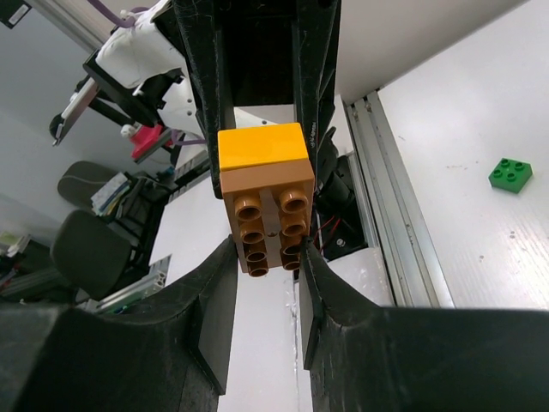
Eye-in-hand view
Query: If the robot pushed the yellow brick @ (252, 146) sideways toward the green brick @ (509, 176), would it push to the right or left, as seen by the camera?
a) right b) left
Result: a
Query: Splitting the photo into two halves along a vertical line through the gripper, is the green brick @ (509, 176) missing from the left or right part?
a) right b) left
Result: b
